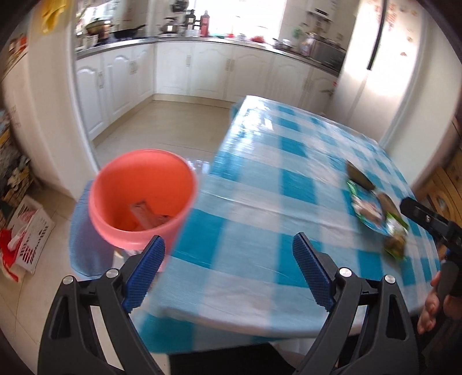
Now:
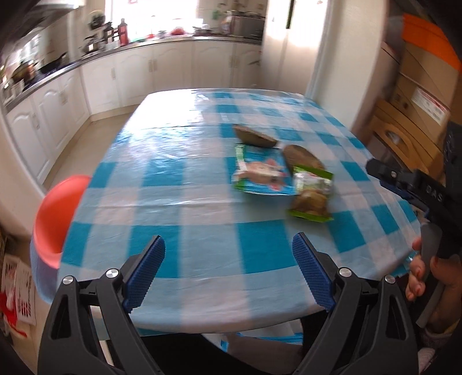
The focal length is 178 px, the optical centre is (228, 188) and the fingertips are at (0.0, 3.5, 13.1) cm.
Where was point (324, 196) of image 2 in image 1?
[404, 242]
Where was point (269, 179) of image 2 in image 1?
[374, 218]
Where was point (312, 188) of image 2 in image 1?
[399, 233]
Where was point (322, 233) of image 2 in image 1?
[397, 268]
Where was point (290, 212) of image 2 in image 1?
[385, 247]
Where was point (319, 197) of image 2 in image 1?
[402, 241]
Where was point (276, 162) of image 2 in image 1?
[376, 205]
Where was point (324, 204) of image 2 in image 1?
[403, 247]
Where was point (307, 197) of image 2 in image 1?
[397, 240]
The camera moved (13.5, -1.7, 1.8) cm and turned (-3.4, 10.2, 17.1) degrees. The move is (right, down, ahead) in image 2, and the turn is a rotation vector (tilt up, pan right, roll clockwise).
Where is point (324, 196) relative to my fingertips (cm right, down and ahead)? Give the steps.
In image 1: (404, 242)
Lens distortion: too large to triangulate
Estimated depth ≈ 19.0 cm
Right of the camera ≈ 11.5 cm
Down from the camera ≈ 1.0 cm
From the fingertips = (right, down, depth) - fingertips = (11.5, 1.0, 19.0) - (0.0, 3.5, 13.1) = (11.5, -2.5, 5.9) cm
Between the fingers? no
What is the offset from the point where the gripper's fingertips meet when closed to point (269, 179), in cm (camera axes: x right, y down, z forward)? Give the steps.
In image 1: (374, 218)
Lens distortion: too large to triangulate
Estimated depth ≈ 21.6 cm
Right of the camera = (x - centre x) * depth / focal length = (269 - 228) * 21.6 / 178 = 5.0 cm
Down from the camera = (y - centre y) * depth / focal length = (179 - 188) * 21.6 / 178 = -1.1 cm
From the fingertips = (right, down, depth) - fingertips = (5.0, -1.1, 21.6) - (0.0, 3.5, 13.1) = (5.0, -4.6, 8.5) cm
Between the fingers? no
